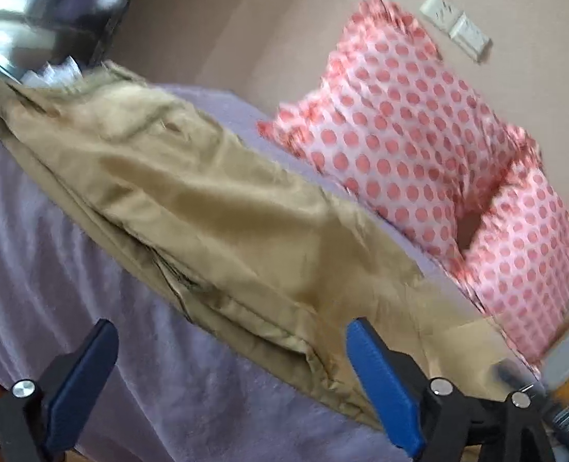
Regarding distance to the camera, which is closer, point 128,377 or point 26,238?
point 26,238

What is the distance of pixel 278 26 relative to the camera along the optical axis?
0.612 meters

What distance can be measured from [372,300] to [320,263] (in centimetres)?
7.9

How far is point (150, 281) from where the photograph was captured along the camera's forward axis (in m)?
0.126

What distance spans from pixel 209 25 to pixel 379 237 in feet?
2.086

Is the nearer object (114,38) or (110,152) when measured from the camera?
(110,152)

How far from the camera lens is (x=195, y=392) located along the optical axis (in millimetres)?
159

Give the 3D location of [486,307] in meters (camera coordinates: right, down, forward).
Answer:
(0.437, 0.153, 0.562)

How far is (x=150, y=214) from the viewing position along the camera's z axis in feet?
0.411

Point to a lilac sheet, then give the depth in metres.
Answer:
(39, 295), 0.147 metres

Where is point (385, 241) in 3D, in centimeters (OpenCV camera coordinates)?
(10.9, 1.0, 33.2)

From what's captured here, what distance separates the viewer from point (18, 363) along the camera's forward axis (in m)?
0.165

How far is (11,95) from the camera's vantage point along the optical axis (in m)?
0.120

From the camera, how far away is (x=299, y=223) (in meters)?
0.201

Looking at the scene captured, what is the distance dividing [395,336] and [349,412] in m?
0.110

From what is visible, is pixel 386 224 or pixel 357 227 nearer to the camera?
pixel 357 227

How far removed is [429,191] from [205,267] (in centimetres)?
51.8

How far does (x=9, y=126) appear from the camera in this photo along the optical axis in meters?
0.115
